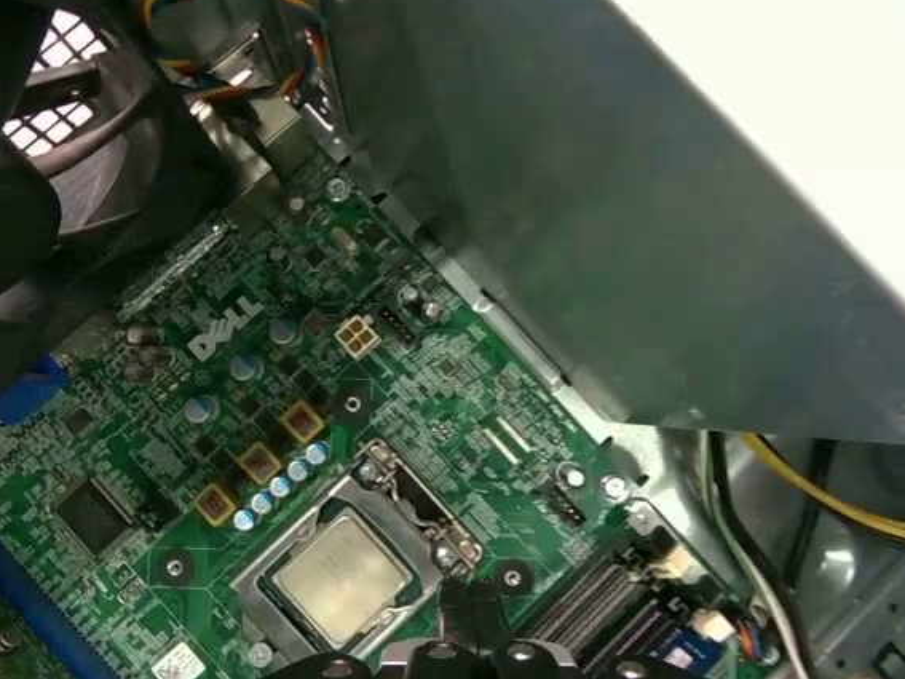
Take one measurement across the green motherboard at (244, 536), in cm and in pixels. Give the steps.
Physical span ~ 16.1 cm
Edges: (105, 663), (483, 319)
Apparent span = sqrt((483 - 105)**2 + (663 - 319)**2) = 511 px
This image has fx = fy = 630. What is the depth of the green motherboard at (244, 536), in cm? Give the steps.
Depth = focal length * physical span / apparent span = 630 * 16.1 / 511 = 19.8 cm
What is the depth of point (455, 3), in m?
0.095
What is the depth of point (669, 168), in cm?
8.3
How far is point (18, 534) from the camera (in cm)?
19.6
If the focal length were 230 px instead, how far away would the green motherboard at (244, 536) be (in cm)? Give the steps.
Depth = focal length * physical span / apparent span = 230 * 16.1 / 511 = 7.2 cm
